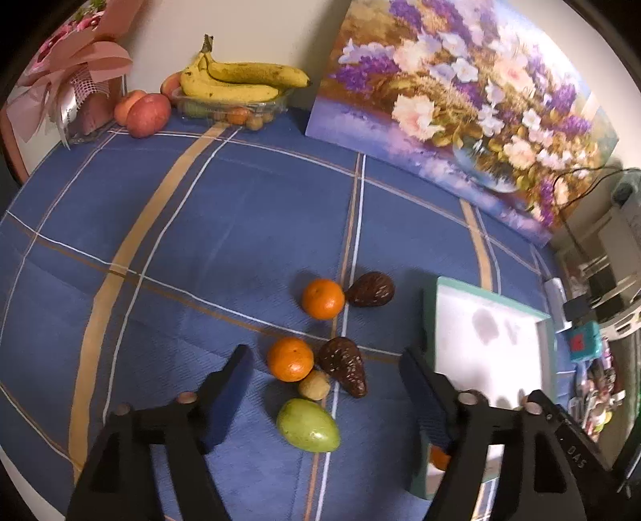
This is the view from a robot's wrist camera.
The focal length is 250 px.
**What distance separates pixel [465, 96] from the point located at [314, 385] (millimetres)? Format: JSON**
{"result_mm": 416}

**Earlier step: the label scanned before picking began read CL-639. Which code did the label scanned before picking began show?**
The scanned label showed CL-639.

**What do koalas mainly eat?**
Eucalyptus leaves

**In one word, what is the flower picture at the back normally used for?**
Decoration

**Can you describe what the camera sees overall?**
The view looks down at a table covered with a blue cloth that has tan and white stripes. Several pieces of fruit lie on it near a shallow white box with a green rim, and black gripper parts reach in from the bottom. Toward the back are more fruit, a wrapped bouquet and a colourful picture of flowers.

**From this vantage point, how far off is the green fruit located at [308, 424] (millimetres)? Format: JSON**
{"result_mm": 148}

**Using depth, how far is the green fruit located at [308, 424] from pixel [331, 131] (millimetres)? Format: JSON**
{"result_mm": 368}

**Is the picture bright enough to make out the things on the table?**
Yes, the tabletop is lit well enough to see the items clearly.

